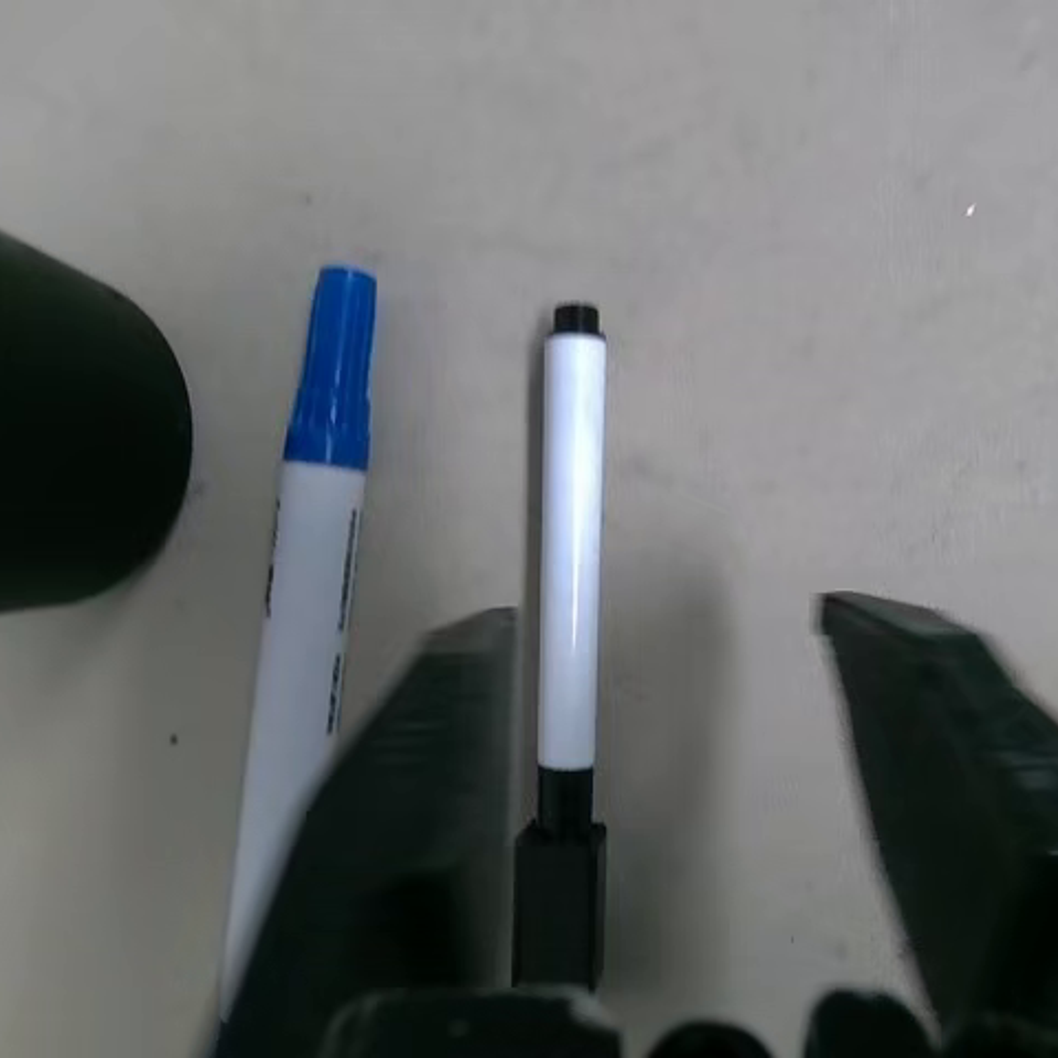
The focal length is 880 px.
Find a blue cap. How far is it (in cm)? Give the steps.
Location: (333, 369)
Edge pixels: (325, 463), (353, 267)
Apparent size = sqrt((353 - 325)^2 + (463 - 267)^2) = 198 px
Actual size ≈ 2.9 cm
Distance from the camera = focal length * actual size / apparent size = 880 * 2.9 / 198 = 12.9 cm
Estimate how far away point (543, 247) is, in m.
0.136
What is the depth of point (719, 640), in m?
0.131
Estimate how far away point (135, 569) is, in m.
0.142
